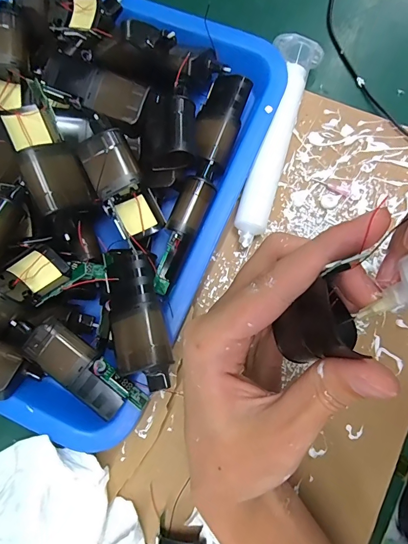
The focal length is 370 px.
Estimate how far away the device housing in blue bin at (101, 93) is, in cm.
27.2
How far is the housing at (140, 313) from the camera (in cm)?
24.4
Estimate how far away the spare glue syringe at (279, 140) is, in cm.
29.3
